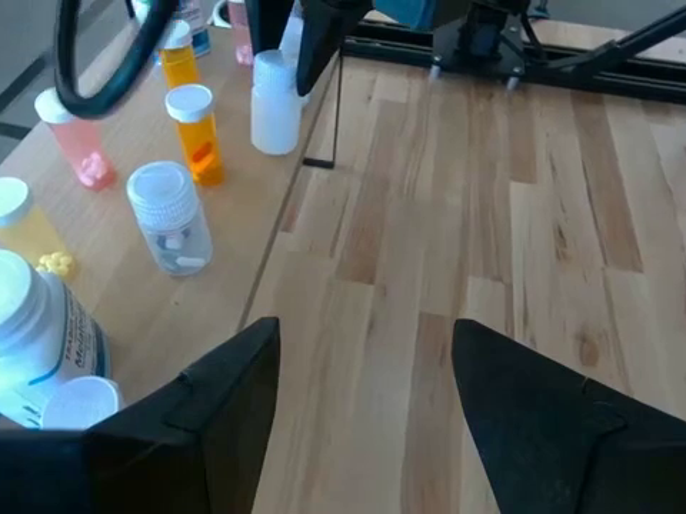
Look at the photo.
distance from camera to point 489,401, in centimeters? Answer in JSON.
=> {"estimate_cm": 8.8}
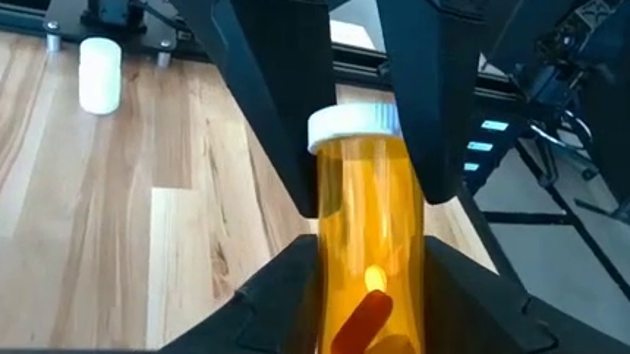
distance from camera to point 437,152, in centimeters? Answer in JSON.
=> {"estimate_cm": 9.2}
